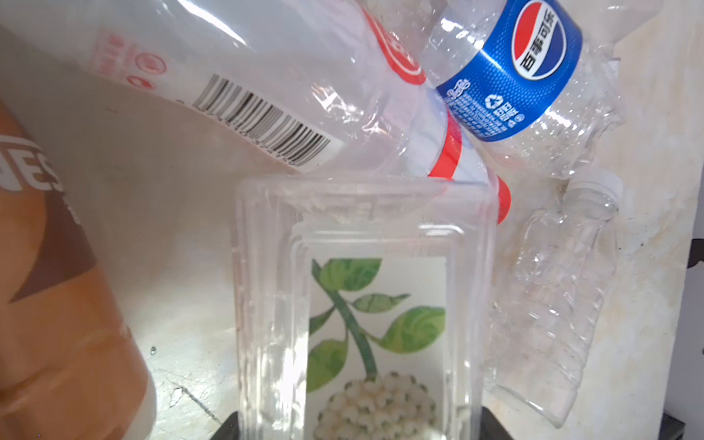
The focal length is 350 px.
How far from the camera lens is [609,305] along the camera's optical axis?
0.318m

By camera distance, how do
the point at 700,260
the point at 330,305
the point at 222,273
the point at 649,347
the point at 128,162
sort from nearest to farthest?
the point at 330,305 → the point at 128,162 → the point at 222,273 → the point at 649,347 → the point at 700,260

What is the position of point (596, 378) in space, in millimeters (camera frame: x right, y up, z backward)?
(230, -140, -323)

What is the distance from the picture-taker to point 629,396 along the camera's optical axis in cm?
36.7

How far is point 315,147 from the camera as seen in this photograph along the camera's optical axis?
4.26 inches

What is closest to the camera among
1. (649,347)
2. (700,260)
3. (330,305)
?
(330,305)

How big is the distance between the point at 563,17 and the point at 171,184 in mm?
164

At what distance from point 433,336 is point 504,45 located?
0.367 ft

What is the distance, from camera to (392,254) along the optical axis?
6.9 cm

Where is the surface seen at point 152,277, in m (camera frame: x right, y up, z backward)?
(-0.074, -0.020, -0.131)

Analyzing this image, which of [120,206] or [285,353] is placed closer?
[285,353]

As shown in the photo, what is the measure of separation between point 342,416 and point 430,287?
29 mm

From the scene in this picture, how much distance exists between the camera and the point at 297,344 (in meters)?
0.067

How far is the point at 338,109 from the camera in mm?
103

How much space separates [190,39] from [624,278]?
1.286ft

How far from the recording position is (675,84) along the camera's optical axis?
1.072ft

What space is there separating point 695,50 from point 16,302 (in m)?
0.507

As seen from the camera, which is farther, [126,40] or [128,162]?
[128,162]

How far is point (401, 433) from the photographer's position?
0.228ft

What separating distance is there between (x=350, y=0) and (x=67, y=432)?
0.390 feet

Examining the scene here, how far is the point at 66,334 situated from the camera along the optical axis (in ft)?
0.242

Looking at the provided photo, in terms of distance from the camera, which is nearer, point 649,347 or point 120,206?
point 120,206

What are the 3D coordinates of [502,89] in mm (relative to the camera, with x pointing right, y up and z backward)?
(60, 49, -142)
